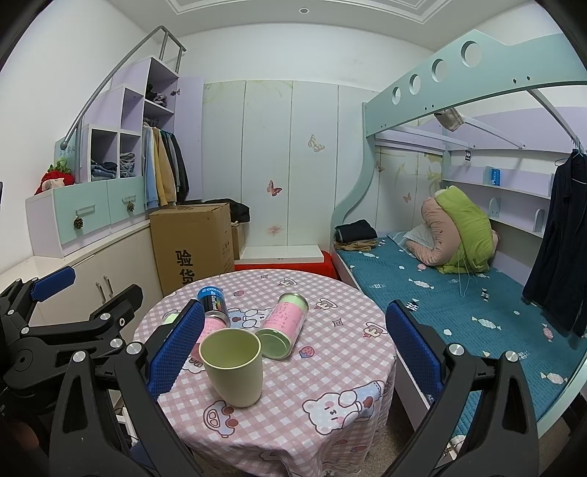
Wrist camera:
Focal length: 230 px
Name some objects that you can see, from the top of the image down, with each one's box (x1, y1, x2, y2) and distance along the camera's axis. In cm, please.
pink pillow: [405, 197, 461, 266]; 125.0 cm
black bag: [201, 198, 250, 223]; 164.4 cm
cardboard box: [149, 204, 234, 295]; 117.3 cm
folded black clothing: [335, 219, 377, 244]; 170.0 cm
cardboard box: [231, 223, 248, 260]; 165.7 cm
blue black can: [197, 286, 230, 326]; 42.6 cm
pink green can: [256, 292, 309, 359]; 33.6 cm
light green cup: [199, 328, 263, 408]; 28.3 cm

